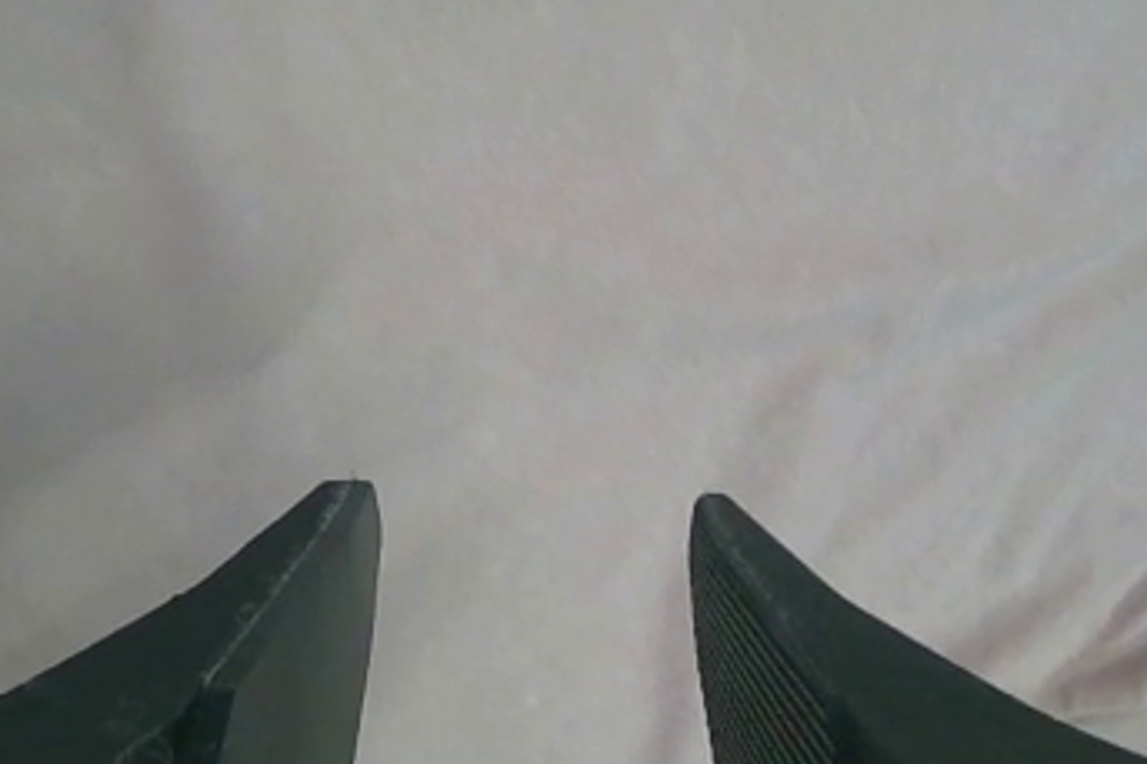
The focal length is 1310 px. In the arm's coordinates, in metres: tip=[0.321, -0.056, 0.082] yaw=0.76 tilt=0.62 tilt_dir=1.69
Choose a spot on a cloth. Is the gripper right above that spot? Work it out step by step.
Cloth: pixel (548, 38)
Going straight down, the gripper lands at: (357, 320)
Offset right in the image ≈ 0.032 m
Offset up in the image ≈ 0.043 m
Image right, in the arm's axes = (cos(yaw), sin(yaw)) = (cos(0.76), sin(0.76)) = (0.725, 0.689)
Image up, in the arm's axes = (-sin(yaw), cos(yaw)) = (-0.689, 0.725)
Move = offset right × image right + offset up × image up = 0.032 × (0.725, 0.689) + 0.043 × (-0.689, 0.725) = (-0.006, 0.053) m
Goal = tip + move = (0.321, -0.056) + (-0.006, 0.053) = (0.315, -0.003) m
Distance to move = √((-0.006)² + 0.053²) = 0.053 m
Lined up (within 0.02 m)? 0.053 ≥ 0.02, so no
